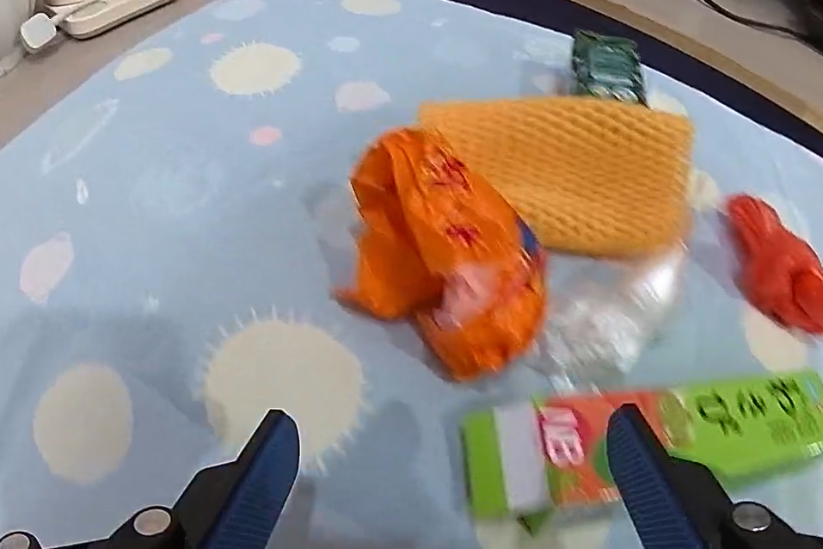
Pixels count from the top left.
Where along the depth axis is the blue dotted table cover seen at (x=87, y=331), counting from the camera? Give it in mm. 190 millimetres.
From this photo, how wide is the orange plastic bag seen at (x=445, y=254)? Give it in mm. 64 millimetres.
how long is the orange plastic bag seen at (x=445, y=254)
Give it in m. 0.093 metres.
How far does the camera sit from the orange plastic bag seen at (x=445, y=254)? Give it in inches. 7.0 inches.
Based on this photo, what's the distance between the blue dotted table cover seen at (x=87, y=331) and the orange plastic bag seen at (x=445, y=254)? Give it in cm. 16.0 centimetres.
